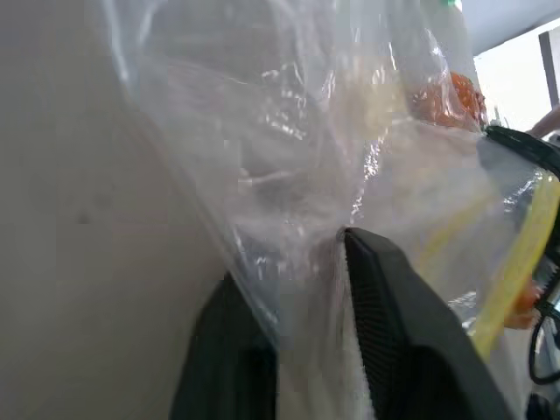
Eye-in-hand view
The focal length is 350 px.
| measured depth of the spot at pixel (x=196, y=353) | 2.4 inches |
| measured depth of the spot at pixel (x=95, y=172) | 3.0 inches |
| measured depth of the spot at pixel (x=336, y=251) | 3.8 inches |
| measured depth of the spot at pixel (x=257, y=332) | 2.5 inches |
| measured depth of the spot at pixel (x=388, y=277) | 2.8 inches |
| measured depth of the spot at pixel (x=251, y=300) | 2.8 inches |
